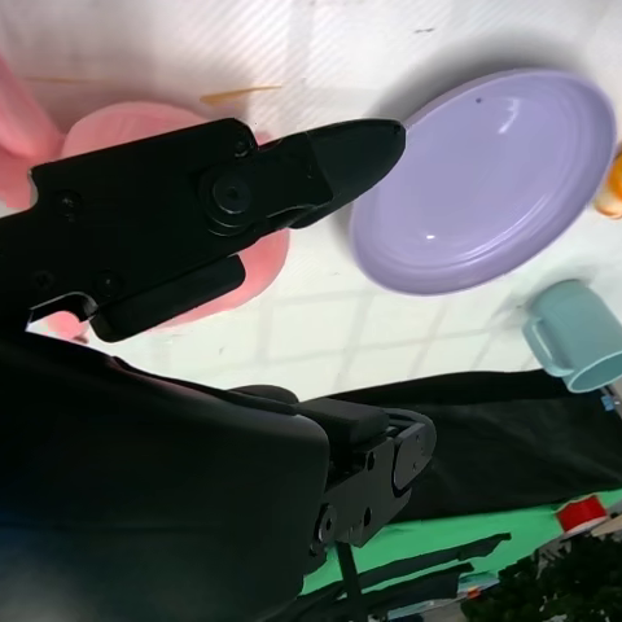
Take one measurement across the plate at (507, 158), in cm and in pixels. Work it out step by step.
True size ≈ 19.3 cm
Opposite edges: (363, 268), (600, 90)
Apparent size = sqrt((600 - 363)^2 + (268 - 90)^2) = 296 px
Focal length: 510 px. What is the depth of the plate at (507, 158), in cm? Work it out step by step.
Depth = focal length * true size / apparent size = 510 * 19.3 / 296 = 33.3 cm
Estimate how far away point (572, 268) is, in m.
0.51
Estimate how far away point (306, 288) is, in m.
0.42
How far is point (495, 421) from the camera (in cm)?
101.1
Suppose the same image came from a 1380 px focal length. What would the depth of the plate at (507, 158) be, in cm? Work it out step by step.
Depth = focal length * true size / apparent size = 1380 * 19.3 / 296 = 90.0 cm
